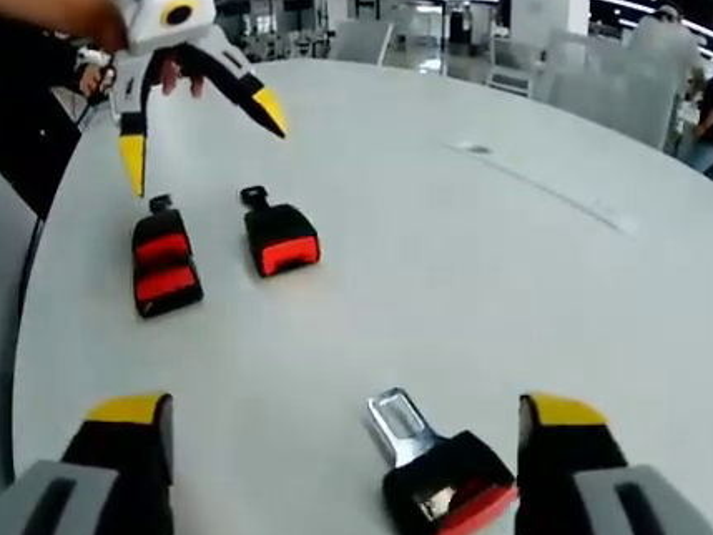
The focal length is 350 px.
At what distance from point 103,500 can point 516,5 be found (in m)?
5.447

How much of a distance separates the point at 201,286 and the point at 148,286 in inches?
1.85

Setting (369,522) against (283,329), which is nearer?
(369,522)

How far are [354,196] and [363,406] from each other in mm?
235

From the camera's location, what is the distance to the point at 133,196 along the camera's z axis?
1.219ft

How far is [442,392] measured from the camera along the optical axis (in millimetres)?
187

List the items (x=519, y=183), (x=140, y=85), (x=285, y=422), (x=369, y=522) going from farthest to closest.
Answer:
(x=519, y=183) → (x=140, y=85) → (x=285, y=422) → (x=369, y=522)

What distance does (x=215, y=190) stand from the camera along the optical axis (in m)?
0.377

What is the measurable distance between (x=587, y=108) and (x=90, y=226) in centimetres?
113.8

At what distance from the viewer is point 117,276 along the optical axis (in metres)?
0.255

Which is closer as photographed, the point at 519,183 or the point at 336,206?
the point at 336,206

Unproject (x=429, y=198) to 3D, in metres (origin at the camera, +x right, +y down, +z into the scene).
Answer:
(0.078, -0.072, 0.363)

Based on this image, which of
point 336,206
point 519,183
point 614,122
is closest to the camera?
point 336,206

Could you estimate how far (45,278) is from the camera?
0.809 ft

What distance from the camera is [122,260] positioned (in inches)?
10.78

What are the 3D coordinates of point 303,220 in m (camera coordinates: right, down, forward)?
(-0.041, -0.037, 0.270)

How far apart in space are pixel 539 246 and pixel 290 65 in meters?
1.462

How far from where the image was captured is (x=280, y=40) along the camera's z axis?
4748mm

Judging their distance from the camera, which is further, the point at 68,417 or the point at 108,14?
the point at 108,14

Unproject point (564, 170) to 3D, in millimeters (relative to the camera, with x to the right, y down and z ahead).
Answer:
(318, -140, 451)

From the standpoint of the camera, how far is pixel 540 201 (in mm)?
366

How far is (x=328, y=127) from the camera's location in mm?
565

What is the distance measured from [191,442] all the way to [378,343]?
12.5cm
